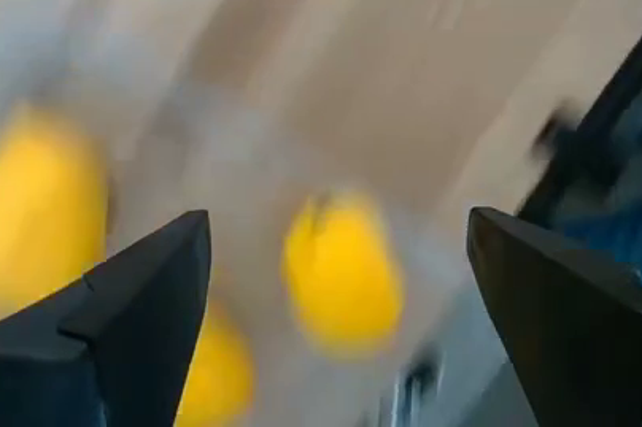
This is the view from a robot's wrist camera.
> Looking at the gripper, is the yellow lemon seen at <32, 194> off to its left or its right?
Left
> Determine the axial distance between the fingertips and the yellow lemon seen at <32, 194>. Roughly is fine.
Around 5 centimetres
